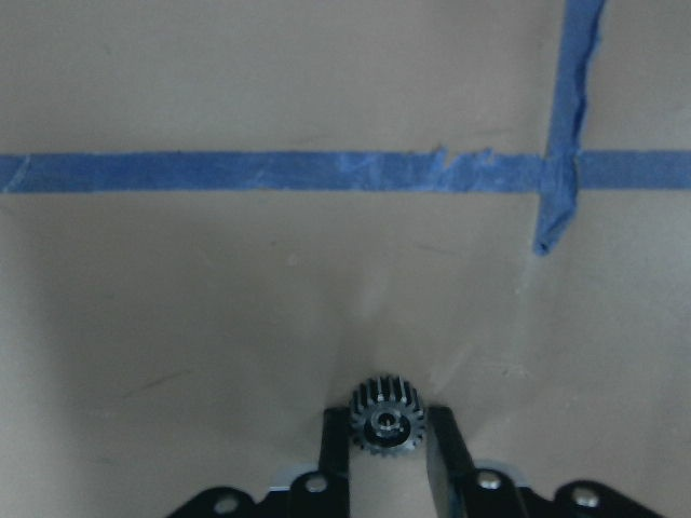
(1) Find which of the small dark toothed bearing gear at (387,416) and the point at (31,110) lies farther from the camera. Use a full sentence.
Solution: Of the small dark toothed bearing gear at (387,416) and the point at (31,110), the camera is farther from the small dark toothed bearing gear at (387,416).
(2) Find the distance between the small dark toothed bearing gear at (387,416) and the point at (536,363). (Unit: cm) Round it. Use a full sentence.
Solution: Going straight from the small dark toothed bearing gear at (387,416) to the point at (536,363) covers 5 cm.
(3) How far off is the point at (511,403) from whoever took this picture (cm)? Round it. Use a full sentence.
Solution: Seen from the camera, the point at (511,403) lies at a depth of 15 cm.
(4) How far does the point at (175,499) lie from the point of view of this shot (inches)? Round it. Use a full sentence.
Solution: The camera sees the point at (175,499) at a depth of 6 in.
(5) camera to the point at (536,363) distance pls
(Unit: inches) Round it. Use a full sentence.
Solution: In camera coordinates, the point at (536,363) has a depth of 6 in.
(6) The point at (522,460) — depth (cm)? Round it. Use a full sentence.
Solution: In this image, the depth of the point at (522,460) is roughly 16 cm.
